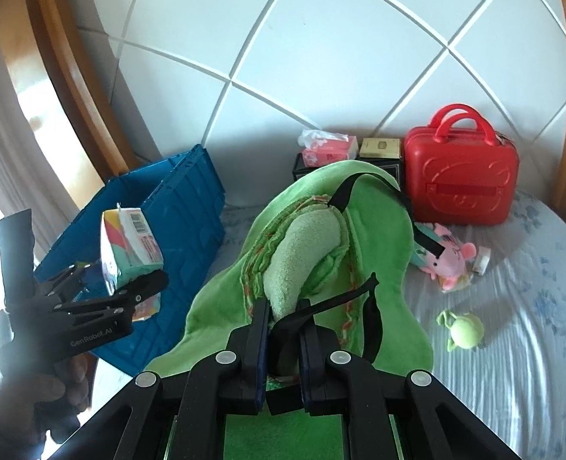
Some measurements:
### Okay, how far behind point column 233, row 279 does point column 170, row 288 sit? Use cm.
35.7

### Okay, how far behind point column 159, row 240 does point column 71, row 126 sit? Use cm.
13.3

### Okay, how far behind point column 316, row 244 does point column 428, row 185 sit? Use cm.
40.3

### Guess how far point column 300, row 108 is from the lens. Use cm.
65.9

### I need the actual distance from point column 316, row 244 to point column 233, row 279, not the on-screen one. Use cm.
4.9

